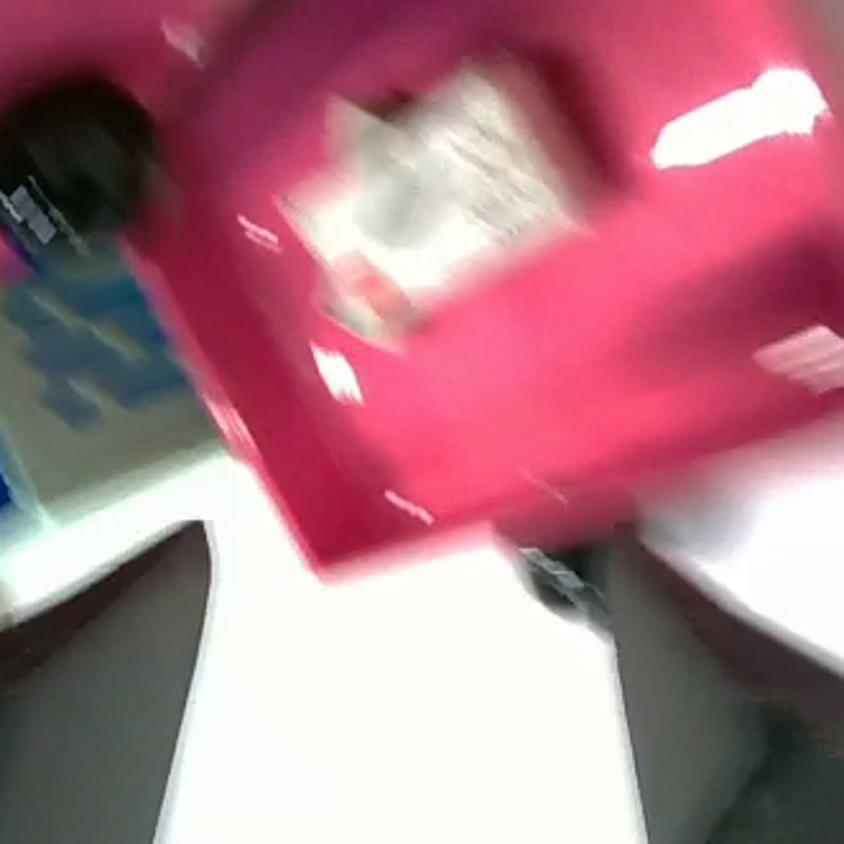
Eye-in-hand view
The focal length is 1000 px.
For a two-finger grasp, how wide is the black knob at 67,174? (Unit: inches)
roughly 1.1 in
Say the depth of the black knob at 67,174. (Unit: inches)
roughly 5.9 in
